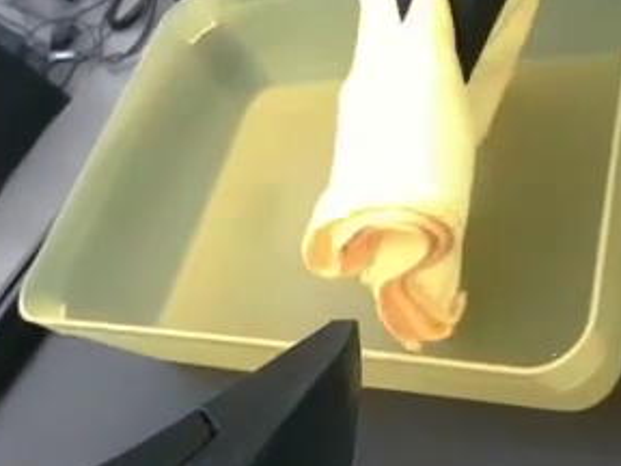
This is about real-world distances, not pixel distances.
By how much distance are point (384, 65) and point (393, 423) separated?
13.9cm

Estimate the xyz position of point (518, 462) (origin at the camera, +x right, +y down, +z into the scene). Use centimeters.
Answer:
(7.2, 8.0, 23.4)

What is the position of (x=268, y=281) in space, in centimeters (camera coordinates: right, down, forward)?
(-1.8, 2.3, 34.5)

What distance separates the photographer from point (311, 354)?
93 mm

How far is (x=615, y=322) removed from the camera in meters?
0.210

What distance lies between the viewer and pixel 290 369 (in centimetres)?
8.8

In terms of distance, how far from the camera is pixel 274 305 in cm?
33.6

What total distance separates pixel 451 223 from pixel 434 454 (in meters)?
0.109

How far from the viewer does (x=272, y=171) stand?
0.384 meters

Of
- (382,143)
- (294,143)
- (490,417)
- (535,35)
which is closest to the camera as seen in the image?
(382,143)

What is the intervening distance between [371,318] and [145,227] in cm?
13.2

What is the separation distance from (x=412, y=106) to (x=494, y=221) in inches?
4.27

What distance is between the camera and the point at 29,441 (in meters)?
0.389

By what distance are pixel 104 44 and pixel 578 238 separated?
8.161 ft

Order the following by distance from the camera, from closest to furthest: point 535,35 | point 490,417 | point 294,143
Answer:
point 490,417 < point 535,35 < point 294,143

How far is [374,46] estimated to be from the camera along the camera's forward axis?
0.213 m

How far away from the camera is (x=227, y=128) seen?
0.415m

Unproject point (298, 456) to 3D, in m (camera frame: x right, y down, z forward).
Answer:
(-0.001, 0.024, 0.077)

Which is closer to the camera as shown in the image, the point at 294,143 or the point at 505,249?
the point at 505,249

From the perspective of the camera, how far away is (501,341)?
0.851 ft

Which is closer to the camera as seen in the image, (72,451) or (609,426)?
(609,426)

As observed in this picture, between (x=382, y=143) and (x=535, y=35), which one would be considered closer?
(x=382, y=143)

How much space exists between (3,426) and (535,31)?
0.341 meters
